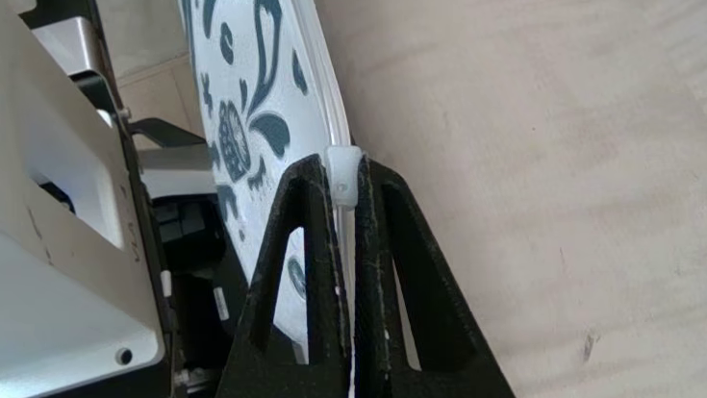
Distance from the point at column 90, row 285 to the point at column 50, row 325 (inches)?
Approximately 2 in

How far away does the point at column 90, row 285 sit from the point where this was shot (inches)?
Approximately 12 in

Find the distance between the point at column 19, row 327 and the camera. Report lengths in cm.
Approximately 32 cm

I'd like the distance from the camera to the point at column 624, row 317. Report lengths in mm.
Approximately 259 mm

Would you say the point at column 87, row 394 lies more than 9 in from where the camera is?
Yes

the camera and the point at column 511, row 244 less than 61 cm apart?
Yes

